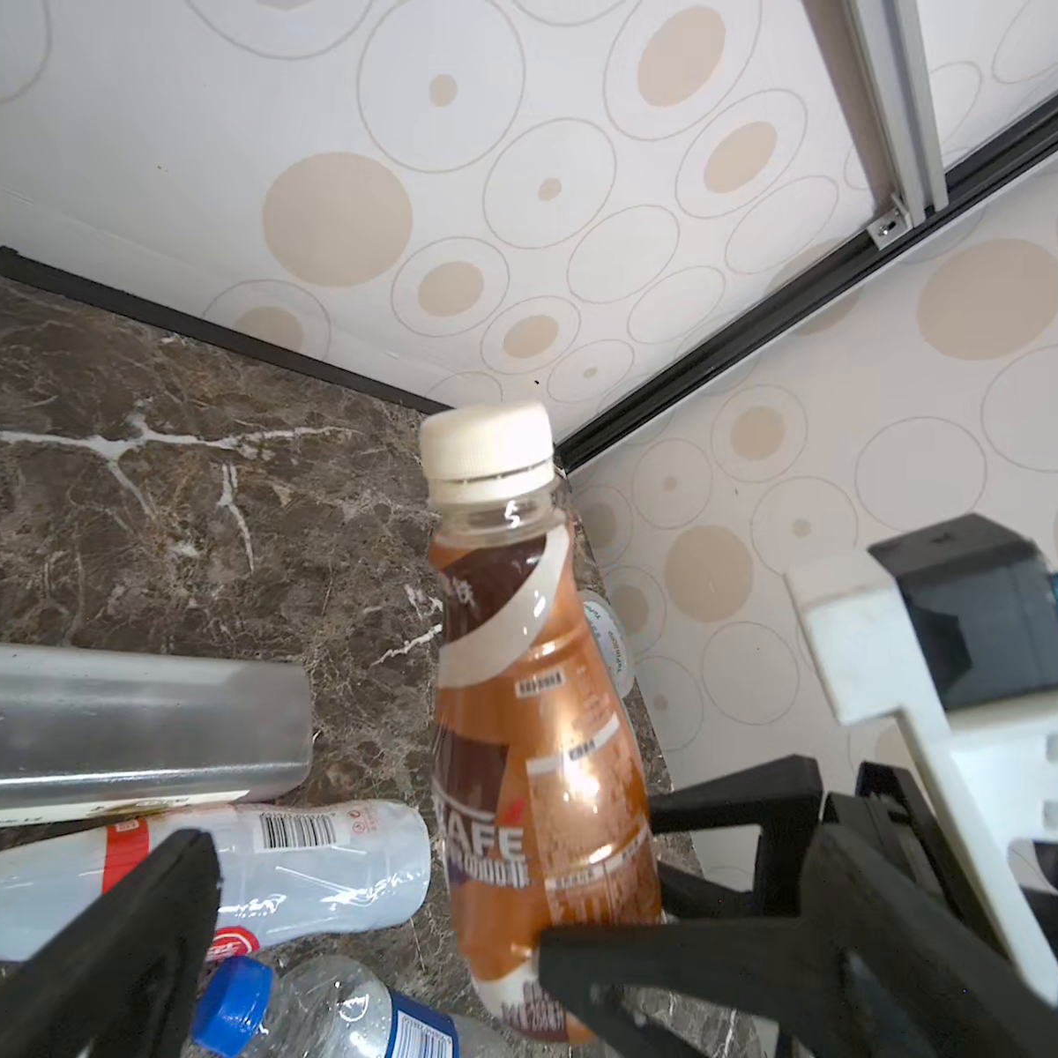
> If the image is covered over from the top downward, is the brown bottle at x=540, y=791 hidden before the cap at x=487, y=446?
no
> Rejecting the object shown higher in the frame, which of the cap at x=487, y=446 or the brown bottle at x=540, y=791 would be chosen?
the brown bottle
